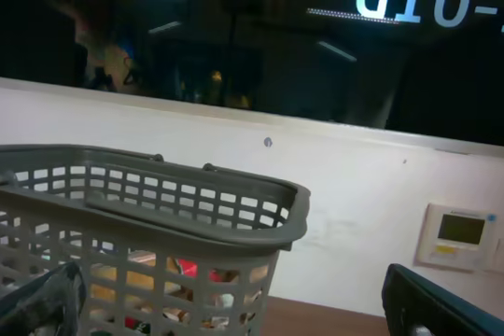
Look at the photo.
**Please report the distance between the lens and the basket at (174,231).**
221 mm.

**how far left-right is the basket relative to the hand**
It comes to 45 mm to the left.

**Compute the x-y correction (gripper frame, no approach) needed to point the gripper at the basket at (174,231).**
Shift 45 mm to the left and 64 mm down.

